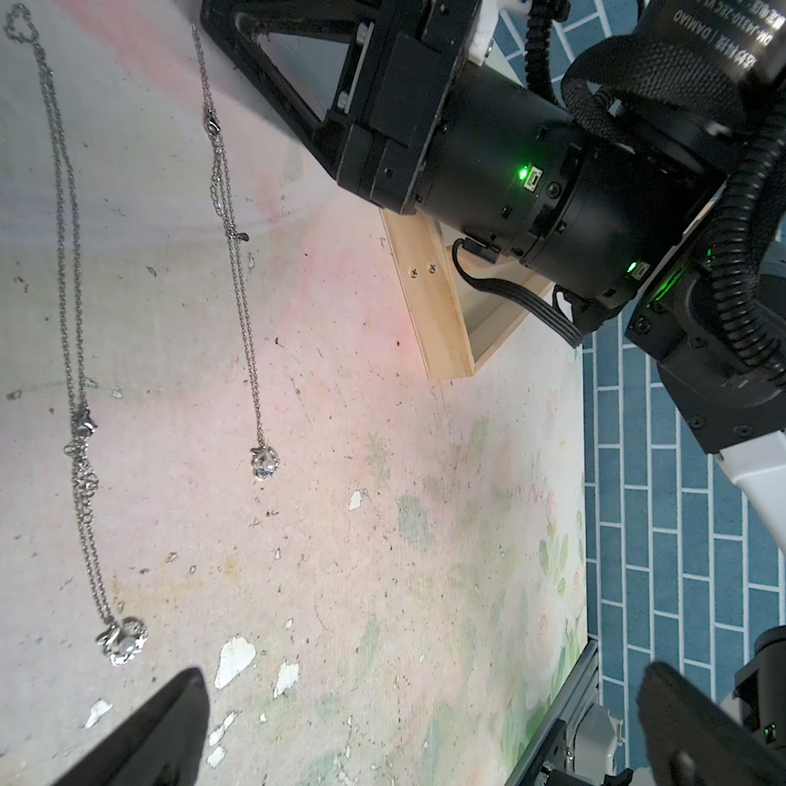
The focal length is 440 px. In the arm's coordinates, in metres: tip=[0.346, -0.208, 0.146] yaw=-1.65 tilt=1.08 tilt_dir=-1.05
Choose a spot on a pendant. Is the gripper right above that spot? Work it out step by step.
Pendant: pixel (121, 642)
Spot straight below the gripper: (131, 575)
Offset right in the picture ≈ -0.002 m
Offset up in the picture ≈ -0.022 m
Picture right, in the arm's axes = (cos(yaw), sin(yaw)) = (cos(-1.65), sin(-1.65)) = (-0.079, -0.997)
Picture up, in the arm's axes = (-sin(yaw), cos(yaw)) = (0.997, -0.079)
Move = offset right × picture right + offset up × picture up = -0.002 × (-0.079, -0.997) + (-0.022) × (0.997, -0.079) = (-0.022, 0.004) m
New position = tip + move = (0.346, -0.208) + (-0.022, 0.004) = (0.324, -0.204) m
Distance to move = √((-0.022)² + 0.004²) = 0.022 m
Lined up (within 0.02 m)? 0.022 ≥ 0.02, so no
